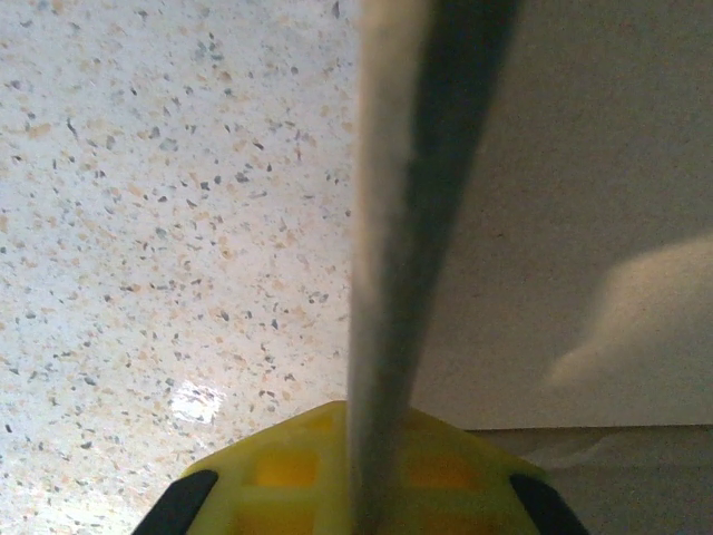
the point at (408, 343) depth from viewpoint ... 14.6 centimetres
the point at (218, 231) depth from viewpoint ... 14.2 centimetres
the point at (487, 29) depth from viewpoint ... 12.7 centimetres
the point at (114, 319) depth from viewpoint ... 14.8 centimetres
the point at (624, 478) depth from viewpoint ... 15.3 centimetres
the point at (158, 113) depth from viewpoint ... 13.5 centimetres
